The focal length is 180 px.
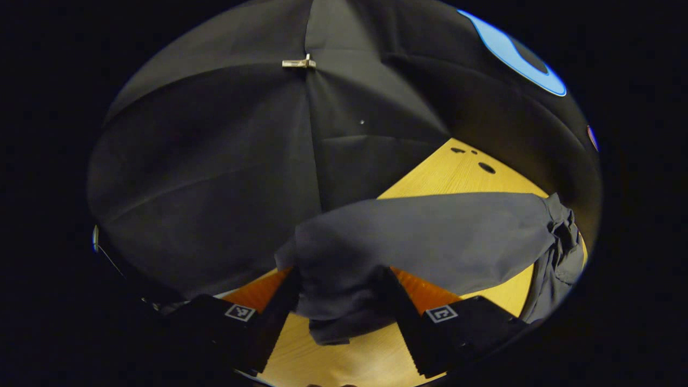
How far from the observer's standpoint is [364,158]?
54.2 cm

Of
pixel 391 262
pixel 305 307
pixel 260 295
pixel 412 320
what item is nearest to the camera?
pixel 412 320

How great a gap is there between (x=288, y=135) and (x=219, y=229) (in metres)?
0.374

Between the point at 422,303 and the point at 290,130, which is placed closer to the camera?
the point at 422,303

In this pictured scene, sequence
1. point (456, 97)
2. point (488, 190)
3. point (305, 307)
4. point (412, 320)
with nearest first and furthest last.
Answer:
point (412, 320), point (305, 307), point (488, 190), point (456, 97)

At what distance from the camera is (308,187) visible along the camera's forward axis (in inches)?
21.47

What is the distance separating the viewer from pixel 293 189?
1.708ft

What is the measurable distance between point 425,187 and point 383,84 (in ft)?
1.227

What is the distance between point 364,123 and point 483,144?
38.8 cm

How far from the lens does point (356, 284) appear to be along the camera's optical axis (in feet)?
0.449

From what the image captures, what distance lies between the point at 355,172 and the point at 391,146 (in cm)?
15.4

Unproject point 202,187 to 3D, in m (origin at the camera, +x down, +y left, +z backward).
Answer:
(-0.020, 0.365, -0.338)

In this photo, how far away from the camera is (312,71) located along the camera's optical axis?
370 millimetres

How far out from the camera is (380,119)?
477 mm

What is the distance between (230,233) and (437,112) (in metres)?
0.775

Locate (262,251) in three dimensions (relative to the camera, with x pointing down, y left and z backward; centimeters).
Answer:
(23.7, 29.3, -54.1)

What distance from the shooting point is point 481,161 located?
368 millimetres

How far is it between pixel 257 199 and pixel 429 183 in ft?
1.481

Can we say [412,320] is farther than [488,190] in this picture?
No

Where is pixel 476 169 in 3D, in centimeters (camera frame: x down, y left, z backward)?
(-6.9, -32.8, -33.5)

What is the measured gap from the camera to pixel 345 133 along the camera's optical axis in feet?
1.623

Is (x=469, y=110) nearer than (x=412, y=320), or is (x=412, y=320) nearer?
(x=412, y=320)

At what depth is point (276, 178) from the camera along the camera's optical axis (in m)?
0.475
